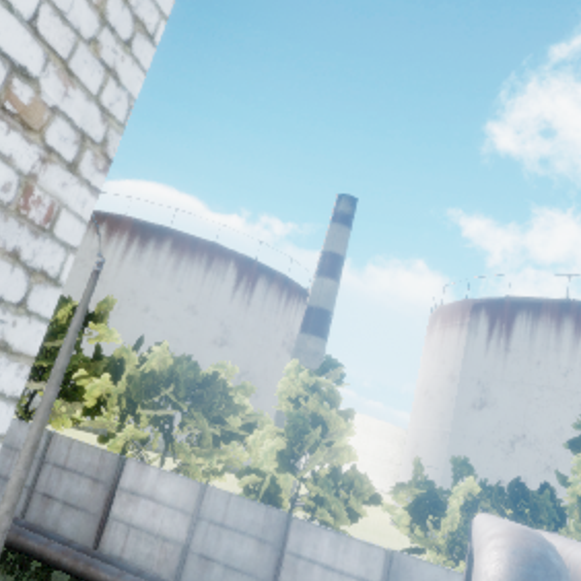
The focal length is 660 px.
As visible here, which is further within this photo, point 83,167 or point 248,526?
point 248,526

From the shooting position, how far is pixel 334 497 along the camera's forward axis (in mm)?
22729

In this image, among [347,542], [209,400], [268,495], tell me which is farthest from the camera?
[209,400]

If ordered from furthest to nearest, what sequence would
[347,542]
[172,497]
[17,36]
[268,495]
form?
1. [268,495]
2. [172,497]
3. [347,542]
4. [17,36]

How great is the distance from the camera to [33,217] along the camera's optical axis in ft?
13.3

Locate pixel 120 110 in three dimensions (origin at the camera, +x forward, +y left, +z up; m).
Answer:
(4.66, 1.27, 1.35)

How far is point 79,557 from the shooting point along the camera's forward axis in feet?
62.0

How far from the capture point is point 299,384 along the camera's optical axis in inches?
950

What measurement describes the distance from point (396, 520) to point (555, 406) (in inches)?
2439

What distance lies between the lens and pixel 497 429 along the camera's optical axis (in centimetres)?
8332

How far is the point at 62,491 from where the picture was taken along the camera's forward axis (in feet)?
74.0

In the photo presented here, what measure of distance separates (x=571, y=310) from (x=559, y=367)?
700 centimetres

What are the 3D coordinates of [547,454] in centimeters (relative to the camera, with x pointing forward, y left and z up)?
(7868, -2773, -1698)

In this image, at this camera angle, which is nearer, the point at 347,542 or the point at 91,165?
the point at 91,165

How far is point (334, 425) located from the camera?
77.9ft

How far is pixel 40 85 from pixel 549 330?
279 feet

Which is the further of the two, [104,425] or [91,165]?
[104,425]

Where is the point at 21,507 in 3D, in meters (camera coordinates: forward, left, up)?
(22.78, 9.05, -7.00)

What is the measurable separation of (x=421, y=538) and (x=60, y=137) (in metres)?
21.1

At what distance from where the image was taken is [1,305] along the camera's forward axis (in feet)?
13.0

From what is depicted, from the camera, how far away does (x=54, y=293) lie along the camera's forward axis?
14.5ft

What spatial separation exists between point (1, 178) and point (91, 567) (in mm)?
17325

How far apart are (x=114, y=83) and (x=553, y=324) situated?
3325 inches
